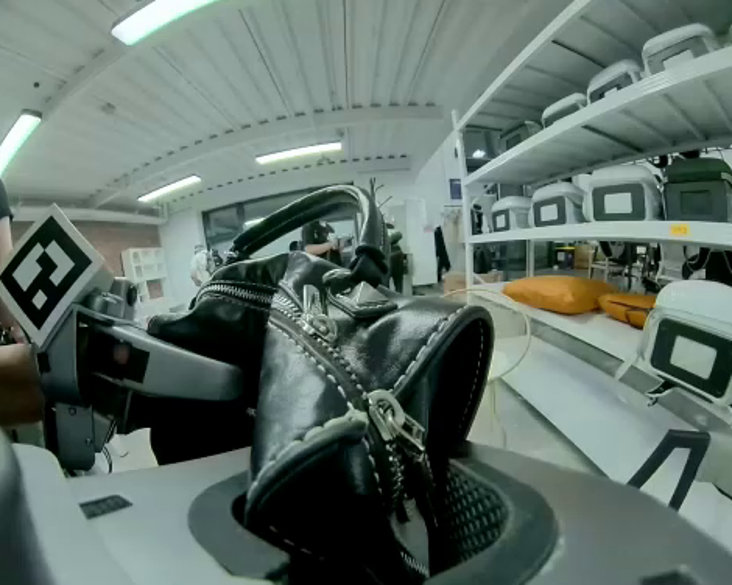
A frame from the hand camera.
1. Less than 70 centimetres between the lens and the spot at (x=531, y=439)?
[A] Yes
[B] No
[B]
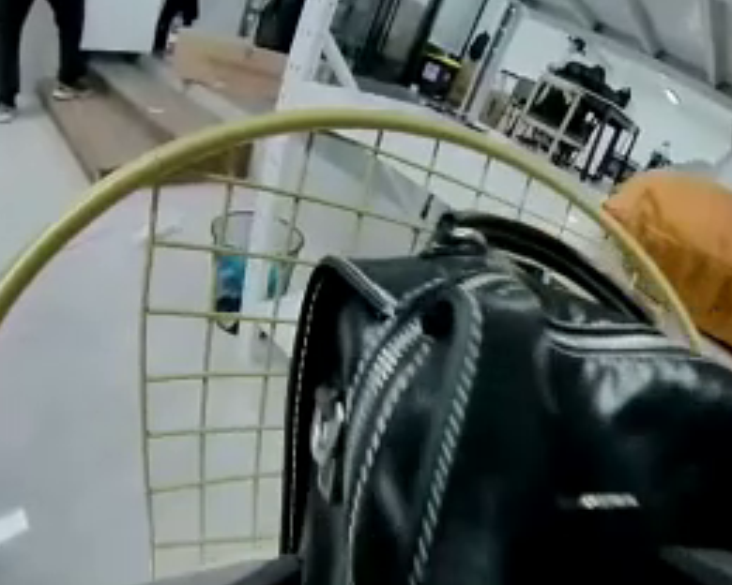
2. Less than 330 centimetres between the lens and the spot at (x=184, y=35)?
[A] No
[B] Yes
[B]
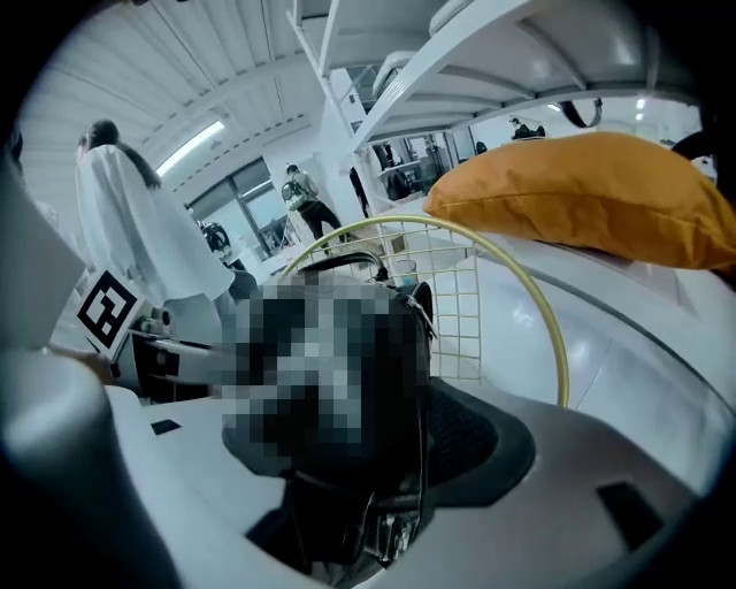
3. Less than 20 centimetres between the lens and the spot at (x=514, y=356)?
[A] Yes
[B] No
[B]
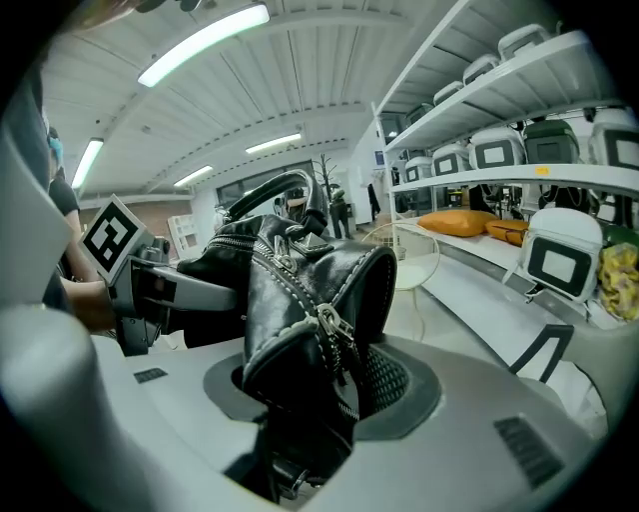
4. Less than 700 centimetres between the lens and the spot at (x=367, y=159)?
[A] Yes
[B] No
[A]
